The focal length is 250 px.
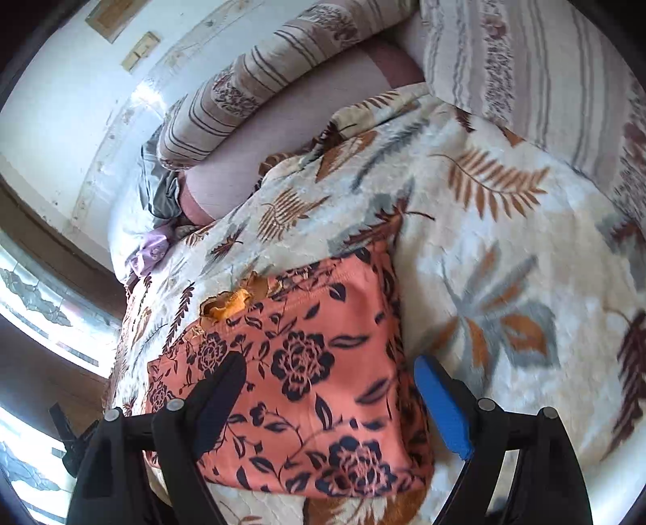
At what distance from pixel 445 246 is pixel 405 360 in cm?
12.4

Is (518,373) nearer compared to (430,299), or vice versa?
(518,373)

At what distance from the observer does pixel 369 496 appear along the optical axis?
0.134m

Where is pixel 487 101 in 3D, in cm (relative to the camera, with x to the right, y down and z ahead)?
(26.1, -29.7, 25.7)

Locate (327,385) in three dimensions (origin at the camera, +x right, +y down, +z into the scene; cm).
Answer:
(0.1, 8.6, 20.0)

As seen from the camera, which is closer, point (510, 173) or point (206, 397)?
point (206, 397)

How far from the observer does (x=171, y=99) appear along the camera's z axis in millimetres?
578

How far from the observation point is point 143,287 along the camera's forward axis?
75.4cm

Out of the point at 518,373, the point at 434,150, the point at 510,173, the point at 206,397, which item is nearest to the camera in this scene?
the point at 206,397

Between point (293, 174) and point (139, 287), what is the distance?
2.420 ft

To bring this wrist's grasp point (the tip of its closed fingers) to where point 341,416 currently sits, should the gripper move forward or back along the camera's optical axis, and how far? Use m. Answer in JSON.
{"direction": "forward", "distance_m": 0.050}

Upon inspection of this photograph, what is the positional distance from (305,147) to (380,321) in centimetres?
46.9

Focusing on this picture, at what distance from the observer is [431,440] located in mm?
154

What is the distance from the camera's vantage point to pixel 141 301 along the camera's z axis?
0.739m

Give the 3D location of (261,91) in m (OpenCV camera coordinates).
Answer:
(-0.144, -0.425, 0.415)

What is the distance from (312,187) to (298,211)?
6.3cm

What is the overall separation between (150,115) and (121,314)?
105.0cm

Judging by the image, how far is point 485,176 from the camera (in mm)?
244

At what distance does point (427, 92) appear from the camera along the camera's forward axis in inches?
15.68

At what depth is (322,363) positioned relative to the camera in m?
0.216

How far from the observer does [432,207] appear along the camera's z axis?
26.6 centimetres

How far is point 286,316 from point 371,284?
101 mm

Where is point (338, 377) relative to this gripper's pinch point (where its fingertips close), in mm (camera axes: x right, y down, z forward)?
(9, 42, 70)

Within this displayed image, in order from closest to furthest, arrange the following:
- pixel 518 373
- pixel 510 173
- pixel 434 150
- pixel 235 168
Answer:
pixel 518 373 < pixel 510 173 < pixel 434 150 < pixel 235 168

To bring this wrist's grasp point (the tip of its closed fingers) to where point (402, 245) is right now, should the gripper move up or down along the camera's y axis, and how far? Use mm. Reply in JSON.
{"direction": "up", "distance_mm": 80}

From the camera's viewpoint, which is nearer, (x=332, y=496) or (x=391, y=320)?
(x=332, y=496)

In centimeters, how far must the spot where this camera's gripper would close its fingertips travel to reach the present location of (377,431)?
8.4
